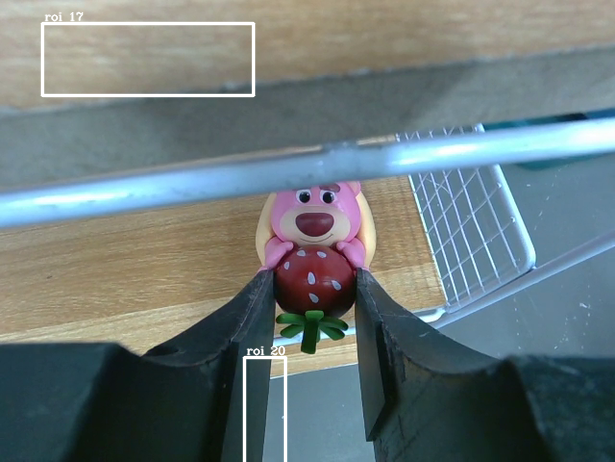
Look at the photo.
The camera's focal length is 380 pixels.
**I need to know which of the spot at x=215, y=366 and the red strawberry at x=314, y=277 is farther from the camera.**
The red strawberry at x=314, y=277

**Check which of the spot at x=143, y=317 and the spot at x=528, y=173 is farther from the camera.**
The spot at x=528, y=173

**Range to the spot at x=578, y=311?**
0.438 metres

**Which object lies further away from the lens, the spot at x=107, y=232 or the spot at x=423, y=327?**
The spot at x=107, y=232

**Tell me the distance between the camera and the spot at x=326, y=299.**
0.135 metres

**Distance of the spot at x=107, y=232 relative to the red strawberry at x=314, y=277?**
0.127 metres

